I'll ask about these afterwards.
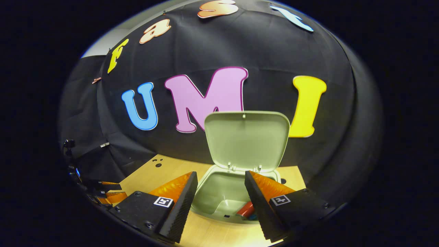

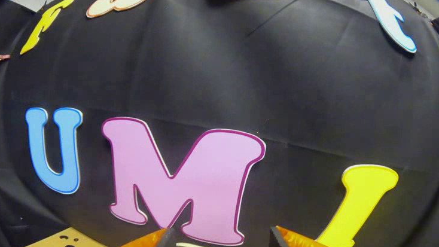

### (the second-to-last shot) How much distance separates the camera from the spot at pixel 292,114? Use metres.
roughly 0.351 m

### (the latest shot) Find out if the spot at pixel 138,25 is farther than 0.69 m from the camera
no

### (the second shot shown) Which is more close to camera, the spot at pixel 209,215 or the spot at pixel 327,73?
the spot at pixel 327,73

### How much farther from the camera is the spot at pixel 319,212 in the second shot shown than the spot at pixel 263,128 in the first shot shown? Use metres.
0.098 m

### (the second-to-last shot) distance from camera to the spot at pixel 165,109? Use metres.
roughly 0.470 m

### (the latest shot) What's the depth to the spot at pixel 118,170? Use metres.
roughly 0.369 m

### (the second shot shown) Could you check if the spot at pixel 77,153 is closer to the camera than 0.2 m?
no

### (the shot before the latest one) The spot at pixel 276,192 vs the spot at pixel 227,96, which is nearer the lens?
the spot at pixel 276,192

